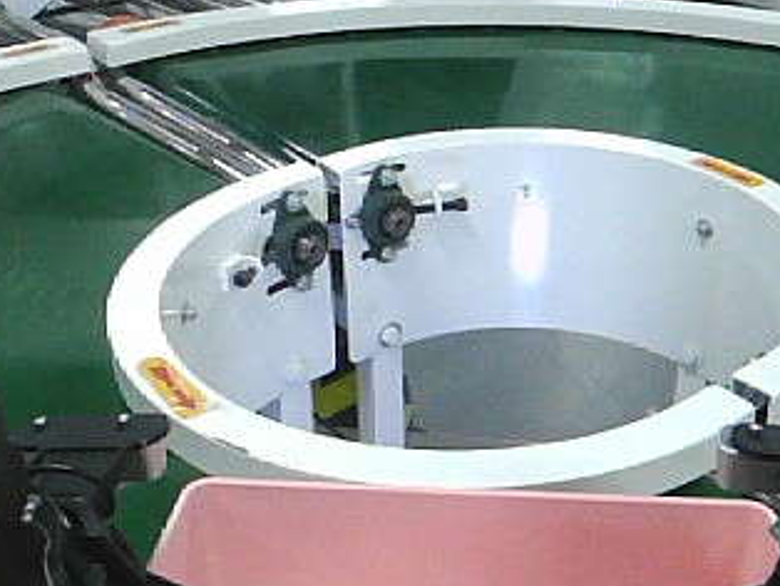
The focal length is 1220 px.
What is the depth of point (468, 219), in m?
1.328
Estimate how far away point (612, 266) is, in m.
1.326
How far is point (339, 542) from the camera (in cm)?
68.2
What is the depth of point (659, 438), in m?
0.817
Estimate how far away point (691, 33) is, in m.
1.710
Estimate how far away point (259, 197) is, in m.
1.172
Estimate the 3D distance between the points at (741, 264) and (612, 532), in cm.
58.2
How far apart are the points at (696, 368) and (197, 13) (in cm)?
86.7
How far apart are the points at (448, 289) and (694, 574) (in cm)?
71.2
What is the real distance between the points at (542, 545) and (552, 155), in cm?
67.9
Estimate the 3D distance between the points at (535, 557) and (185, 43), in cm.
115.6
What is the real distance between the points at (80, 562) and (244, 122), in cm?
101.5
